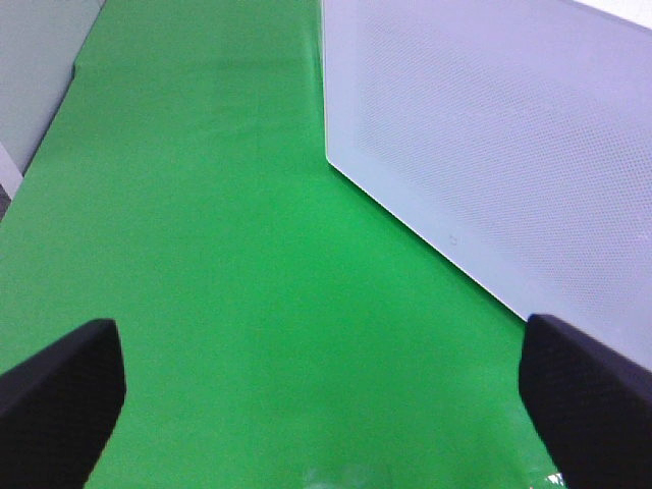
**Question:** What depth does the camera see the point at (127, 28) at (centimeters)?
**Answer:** 76.4 cm

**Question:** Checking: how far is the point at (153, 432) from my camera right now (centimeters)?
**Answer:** 37.0 cm

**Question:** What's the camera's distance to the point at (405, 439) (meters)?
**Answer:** 0.360 m

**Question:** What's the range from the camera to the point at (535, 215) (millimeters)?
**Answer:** 343 mm

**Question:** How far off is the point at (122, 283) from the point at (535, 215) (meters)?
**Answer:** 0.349 m

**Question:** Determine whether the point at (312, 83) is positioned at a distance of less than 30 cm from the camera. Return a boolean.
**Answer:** false

